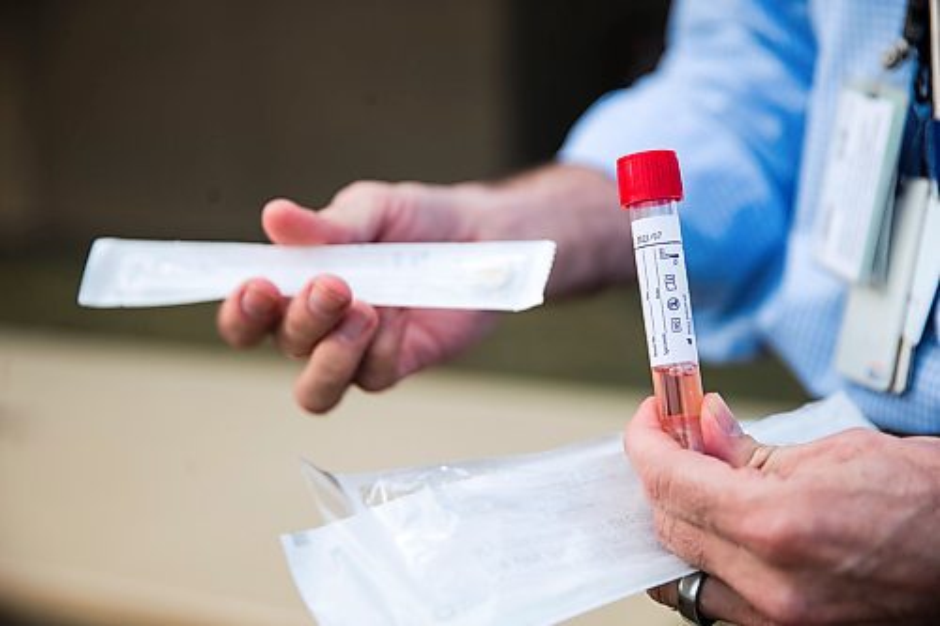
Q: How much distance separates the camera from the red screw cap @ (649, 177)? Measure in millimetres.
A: 630 mm
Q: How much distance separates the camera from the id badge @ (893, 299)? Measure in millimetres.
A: 777 mm
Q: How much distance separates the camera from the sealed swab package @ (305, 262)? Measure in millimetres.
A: 790 mm
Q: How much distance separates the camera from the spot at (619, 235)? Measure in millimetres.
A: 922 mm
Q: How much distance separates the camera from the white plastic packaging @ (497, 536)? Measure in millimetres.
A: 655 mm
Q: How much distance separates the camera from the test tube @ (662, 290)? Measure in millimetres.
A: 634 mm
